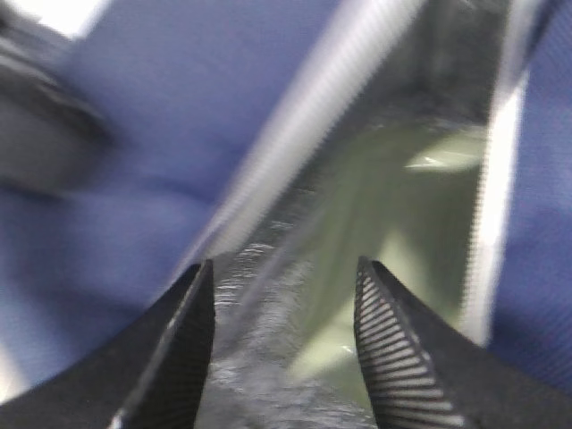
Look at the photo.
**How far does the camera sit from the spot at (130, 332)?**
Somewhere near 8.3 cm.

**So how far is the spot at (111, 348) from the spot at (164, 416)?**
They're about 1.5 cm apart.

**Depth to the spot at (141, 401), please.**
Close to 6.4 cm.

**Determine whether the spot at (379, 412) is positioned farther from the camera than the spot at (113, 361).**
Yes

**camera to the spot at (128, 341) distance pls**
About 7.9 cm.

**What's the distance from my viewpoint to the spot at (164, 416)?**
The depth is 7.6 cm.

